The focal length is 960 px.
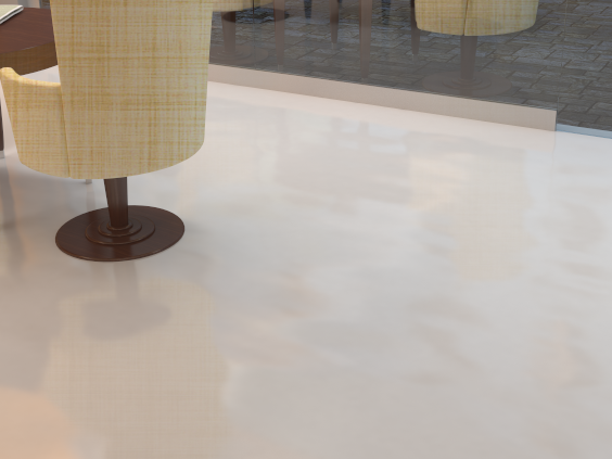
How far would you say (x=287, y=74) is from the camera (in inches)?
201

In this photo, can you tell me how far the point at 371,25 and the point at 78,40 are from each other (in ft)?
7.23

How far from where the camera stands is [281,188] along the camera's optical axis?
155 inches

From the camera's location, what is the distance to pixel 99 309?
9.99ft

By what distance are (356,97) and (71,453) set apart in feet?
9.72

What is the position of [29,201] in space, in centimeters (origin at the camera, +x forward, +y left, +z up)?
(385, 112, 11)

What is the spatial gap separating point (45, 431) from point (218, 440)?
454 mm

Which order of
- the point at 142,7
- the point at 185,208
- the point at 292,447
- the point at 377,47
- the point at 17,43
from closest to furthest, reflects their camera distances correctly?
1. the point at 292,447
2. the point at 142,7
3. the point at 17,43
4. the point at 185,208
5. the point at 377,47

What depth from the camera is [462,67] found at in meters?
4.62

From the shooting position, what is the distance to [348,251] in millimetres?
3408

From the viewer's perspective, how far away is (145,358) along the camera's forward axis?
2.79 m

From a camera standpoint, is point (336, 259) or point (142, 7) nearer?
point (142, 7)

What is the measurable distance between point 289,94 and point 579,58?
5.00 feet

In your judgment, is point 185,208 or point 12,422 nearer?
point 12,422

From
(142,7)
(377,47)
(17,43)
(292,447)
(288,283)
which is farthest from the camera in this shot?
(377,47)

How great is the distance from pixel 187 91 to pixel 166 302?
2.27 ft

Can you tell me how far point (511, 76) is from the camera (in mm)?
4524

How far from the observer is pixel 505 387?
2.65 meters

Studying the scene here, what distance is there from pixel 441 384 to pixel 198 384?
665 mm

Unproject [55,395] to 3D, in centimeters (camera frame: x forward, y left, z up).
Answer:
(262, 68, -45)

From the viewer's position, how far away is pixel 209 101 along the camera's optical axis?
503 cm

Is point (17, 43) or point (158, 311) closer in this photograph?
point (158, 311)

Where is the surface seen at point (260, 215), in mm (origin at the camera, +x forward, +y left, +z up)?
(3695, 174, 55)
